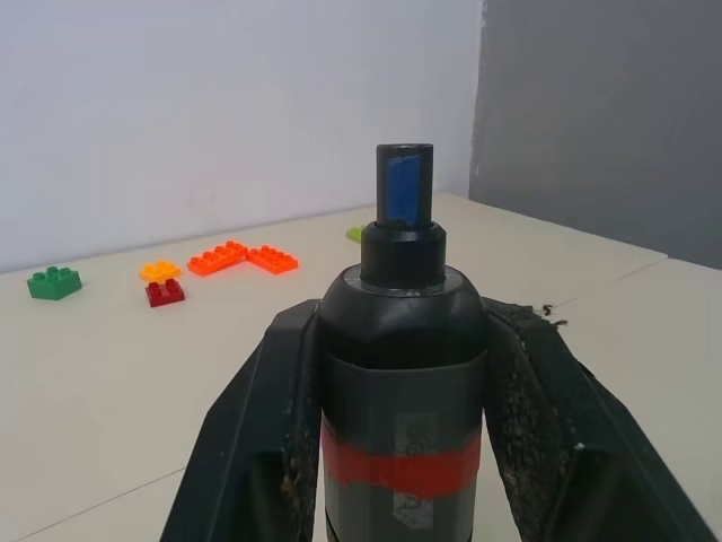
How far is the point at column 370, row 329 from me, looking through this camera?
3.0 inches
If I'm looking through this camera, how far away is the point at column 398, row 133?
29.0 inches
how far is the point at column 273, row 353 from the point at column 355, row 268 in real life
1.1 inches
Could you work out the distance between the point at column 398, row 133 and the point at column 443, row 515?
28.0 inches
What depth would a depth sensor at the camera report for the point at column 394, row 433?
3.1 inches
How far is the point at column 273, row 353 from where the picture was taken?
2.9 inches
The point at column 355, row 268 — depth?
3.6 inches
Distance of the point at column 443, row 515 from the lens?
3.4 inches
